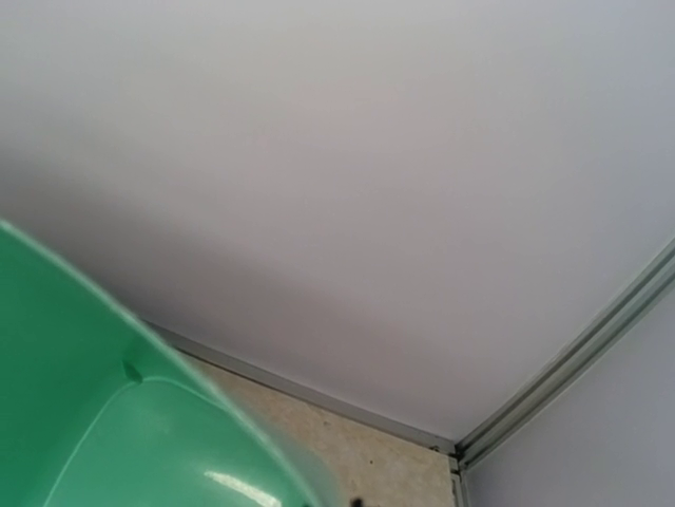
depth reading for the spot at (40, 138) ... 526 millimeters
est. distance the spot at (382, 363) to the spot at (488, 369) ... 146 millimeters
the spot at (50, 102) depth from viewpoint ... 503 millimeters
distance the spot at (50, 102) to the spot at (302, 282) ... 340 millimeters
